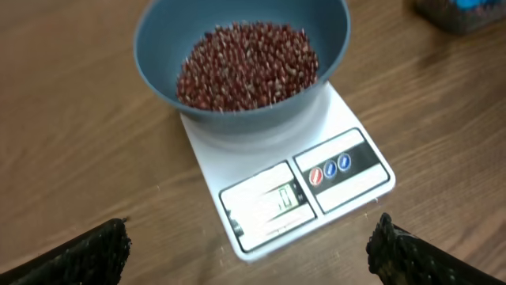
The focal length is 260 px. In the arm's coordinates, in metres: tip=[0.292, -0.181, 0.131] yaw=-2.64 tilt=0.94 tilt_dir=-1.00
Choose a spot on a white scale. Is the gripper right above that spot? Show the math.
White scale: at (294, 173)
Going straight down, the gripper lands at: (268, 258)
Gap right in the picture ~ 0.025 m
Gap up in the picture ~ 0.067 m
Picture right, in the arm's axes = (cos(yaw), sin(yaw)) = (cos(-2.64), sin(-2.64)) = (-0.877, -0.481)
Picture up, in the arm's axes = (-sin(yaw), cos(yaw)) = (0.481, -0.877)
Move = gap right * picture right + gap up * picture up = 0.025 * (-0.877, -0.481) + 0.067 * (0.481, -0.877) = (0.010, -0.071) m
Goal = tip + move = (0.292, -0.181) + (0.010, -0.071) = (0.302, -0.252) m
Length of the move = sqrt(0.010**2 + (-0.071)**2) = 0.072 m
Lined up (within 0.02 m)? 0.072 >= 0.02, so no
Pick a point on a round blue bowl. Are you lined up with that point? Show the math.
Round blue bowl: at (176, 20)
Going straight down, the gripper lands at: (268, 258)
Gap right in the picture ~ -0.078 m
Gap up in the picture ~ 0.198 m
Picture right, in the arm's axes = (cos(yaw), sin(yaw)) = (cos(-2.64), sin(-2.64)) = (-0.877, -0.481)
Picture up, in the arm's axes = (-sin(yaw), cos(yaw)) = (0.481, -0.877)
Move = gap right * picture right + gap up * picture up = -0.078 * (-0.877, -0.481) + 0.198 * (0.481, -0.877) = (0.164, -0.136) m
Goal = tip + move = (0.292, -0.181) + (0.164, -0.136) = (0.456, -0.317) m
Length of the move = sqrt(0.164**2 + (-0.136)**2) = 0.213 m
Lined up (within 0.02 m)? 0.213 >= 0.02, so no
